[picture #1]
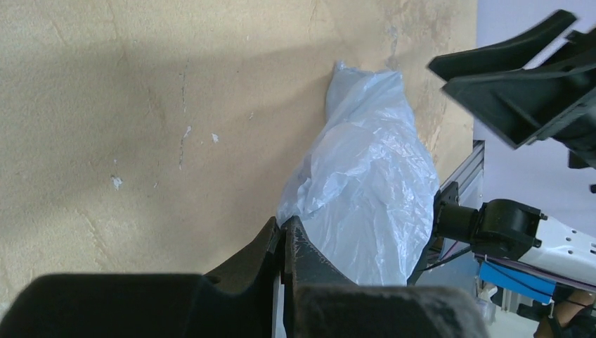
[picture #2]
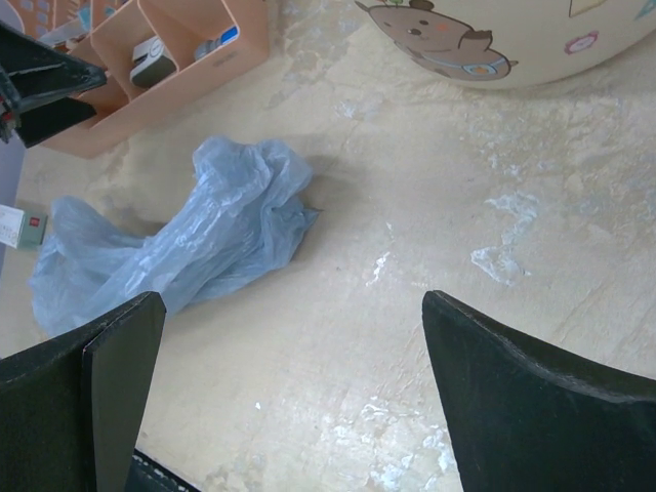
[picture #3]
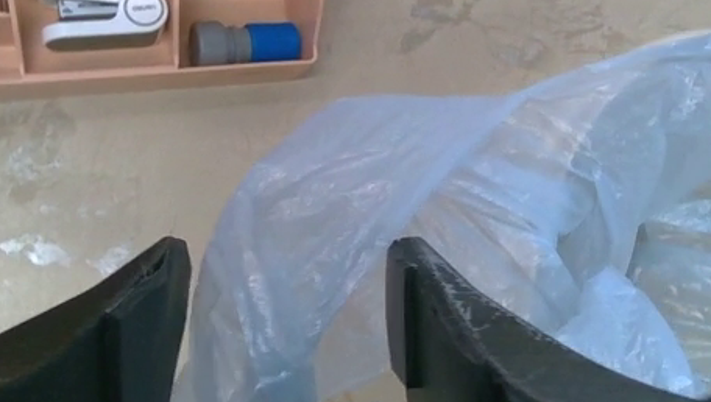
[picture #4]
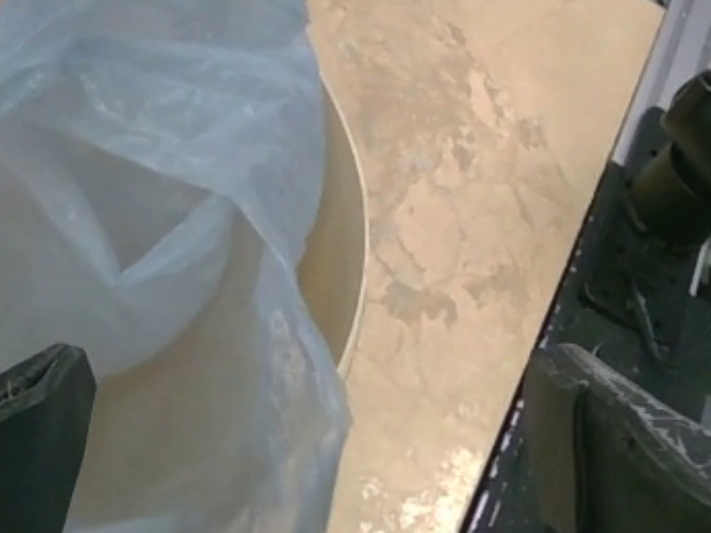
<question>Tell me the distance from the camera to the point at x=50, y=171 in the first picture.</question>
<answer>157 mm</answer>
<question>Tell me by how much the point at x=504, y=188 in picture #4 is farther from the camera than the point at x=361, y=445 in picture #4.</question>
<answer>117 mm</answer>
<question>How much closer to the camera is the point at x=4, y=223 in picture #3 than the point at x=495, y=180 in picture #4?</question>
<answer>246 mm</answer>
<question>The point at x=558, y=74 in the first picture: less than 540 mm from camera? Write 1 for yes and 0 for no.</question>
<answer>1</answer>
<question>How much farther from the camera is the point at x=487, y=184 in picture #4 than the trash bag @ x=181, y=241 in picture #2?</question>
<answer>283 mm</answer>
